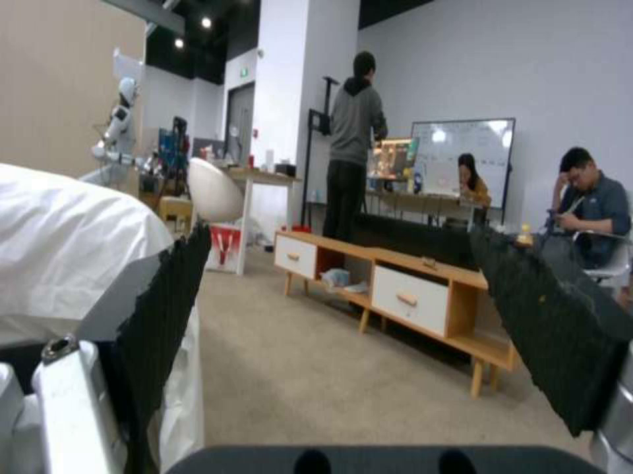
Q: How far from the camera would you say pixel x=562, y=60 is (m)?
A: 3.64 m
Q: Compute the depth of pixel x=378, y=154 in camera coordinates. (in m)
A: 3.38 m
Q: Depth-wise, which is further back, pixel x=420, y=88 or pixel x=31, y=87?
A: pixel x=420, y=88
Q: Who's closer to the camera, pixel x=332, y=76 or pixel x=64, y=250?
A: pixel x=64, y=250
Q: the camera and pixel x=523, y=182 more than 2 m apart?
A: yep
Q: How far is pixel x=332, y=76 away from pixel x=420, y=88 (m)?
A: 1.46 m
